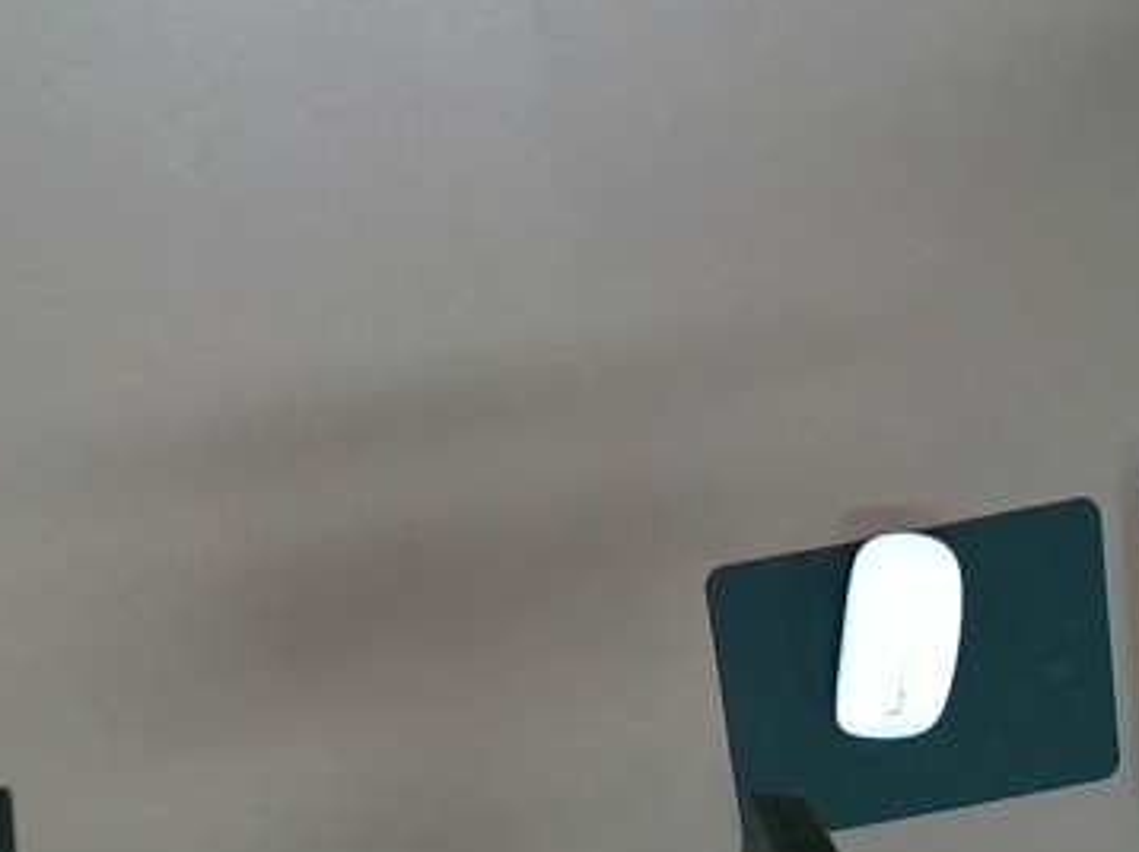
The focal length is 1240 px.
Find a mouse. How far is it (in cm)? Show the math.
Position in the image: (905, 602)
Edges: (890, 738), (912, 535)
Size in pixels = √((912 - 890)² + (738 - 535)²) = 204 px
Real size ≈ 11.0 cm
Depth = focal length × real size / size in pixels = 1240 × 11.0 / 204 = 66.9 cm
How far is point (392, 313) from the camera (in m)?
0.599
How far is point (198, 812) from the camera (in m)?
0.652
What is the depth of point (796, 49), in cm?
57.9
